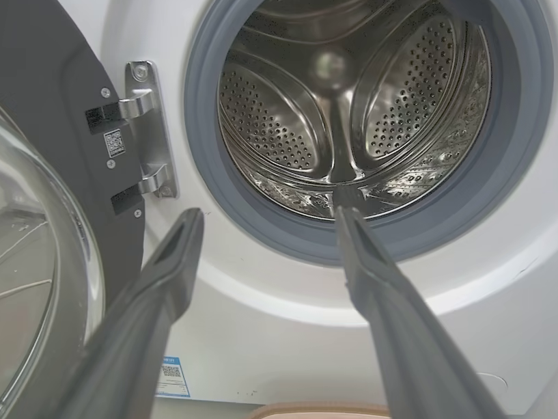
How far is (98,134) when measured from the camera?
263mm

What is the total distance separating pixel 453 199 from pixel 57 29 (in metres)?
0.40

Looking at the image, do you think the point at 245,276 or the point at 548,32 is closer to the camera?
the point at 548,32

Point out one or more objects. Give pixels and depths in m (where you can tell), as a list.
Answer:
- door hinge (147, 132): 0.329 m
- grey rubber ring (203, 165)
- washing machine (524, 289): 0.385 m

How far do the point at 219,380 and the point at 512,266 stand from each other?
17.05 inches

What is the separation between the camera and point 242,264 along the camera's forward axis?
42.3 cm

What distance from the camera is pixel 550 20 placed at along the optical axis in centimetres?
26.4

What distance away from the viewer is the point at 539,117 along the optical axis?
30.3 centimetres

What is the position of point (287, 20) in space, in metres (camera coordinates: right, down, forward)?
(0.014, -0.341, 0.597)

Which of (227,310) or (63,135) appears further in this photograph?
(227,310)

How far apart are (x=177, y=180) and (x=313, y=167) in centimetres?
44.8

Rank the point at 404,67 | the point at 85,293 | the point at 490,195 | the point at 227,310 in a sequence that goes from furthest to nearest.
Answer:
the point at 404,67
the point at 227,310
the point at 490,195
the point at 85,293

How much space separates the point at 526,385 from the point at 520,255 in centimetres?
24.7

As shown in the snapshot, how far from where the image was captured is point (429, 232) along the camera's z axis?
14.91 inches

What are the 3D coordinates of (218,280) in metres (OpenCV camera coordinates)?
(-0.075, 0.089, 0.423)

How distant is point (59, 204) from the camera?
0.18 meters

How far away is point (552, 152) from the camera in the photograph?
1.052ft

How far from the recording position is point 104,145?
0.887 feet
